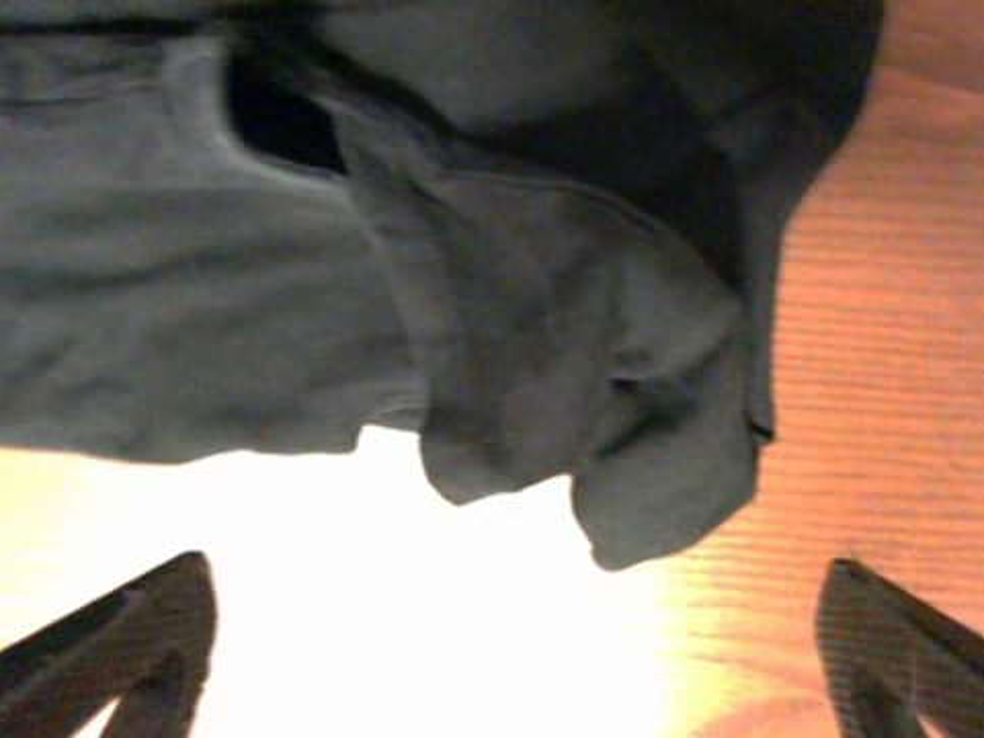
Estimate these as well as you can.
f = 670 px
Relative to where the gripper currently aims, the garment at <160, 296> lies 4.0 inches left and 0.4 inches up.
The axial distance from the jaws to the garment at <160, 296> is 4.2 inches.
